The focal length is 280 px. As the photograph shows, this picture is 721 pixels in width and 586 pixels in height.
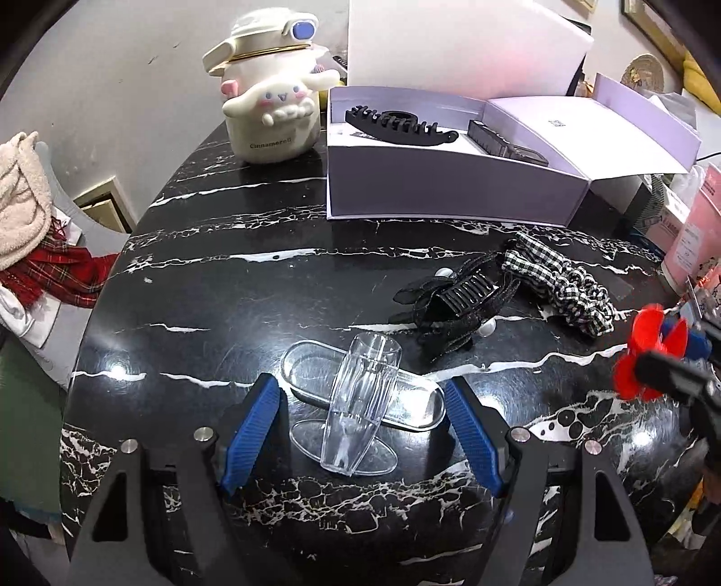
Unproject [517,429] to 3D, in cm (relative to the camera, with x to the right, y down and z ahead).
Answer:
(5.2, 4.1, 7.3)

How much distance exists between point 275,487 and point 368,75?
0.40 meters

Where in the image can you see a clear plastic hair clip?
(361, 406)

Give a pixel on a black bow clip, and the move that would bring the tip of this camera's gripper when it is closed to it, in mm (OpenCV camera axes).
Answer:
(455, 307), offset (44, -34, -10)

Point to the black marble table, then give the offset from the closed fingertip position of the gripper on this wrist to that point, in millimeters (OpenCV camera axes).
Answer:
[225, 293], offset (-80, -42, 22)

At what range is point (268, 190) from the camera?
21.5 cm

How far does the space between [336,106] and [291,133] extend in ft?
0.44

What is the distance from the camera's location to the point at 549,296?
0.475 feet

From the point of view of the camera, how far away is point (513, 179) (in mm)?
164

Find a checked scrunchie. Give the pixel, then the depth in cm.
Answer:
(563, 284), 13.5 cm

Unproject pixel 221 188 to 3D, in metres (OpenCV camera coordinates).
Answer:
(-0.130, -0.111, 0.223)

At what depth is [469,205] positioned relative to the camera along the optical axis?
0.613 ft

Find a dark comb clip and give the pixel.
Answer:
[505, 142]

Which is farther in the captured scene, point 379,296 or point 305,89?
point 305,89

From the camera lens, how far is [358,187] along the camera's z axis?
0.558 feet

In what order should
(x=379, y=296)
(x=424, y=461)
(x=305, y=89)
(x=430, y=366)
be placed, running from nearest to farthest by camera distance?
1. (x=424, y=461)
2. (x=430, y=366)
3. (x=379, y=296)
4. (x=305, y=89)

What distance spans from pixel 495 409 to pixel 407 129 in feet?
0.93

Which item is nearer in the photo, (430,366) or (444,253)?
(430,366)

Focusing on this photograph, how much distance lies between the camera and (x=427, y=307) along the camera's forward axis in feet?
0.41

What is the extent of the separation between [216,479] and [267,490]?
0.05m

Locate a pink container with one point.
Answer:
(694, 235)

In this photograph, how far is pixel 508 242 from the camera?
0.17m

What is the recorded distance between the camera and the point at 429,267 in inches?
6.57
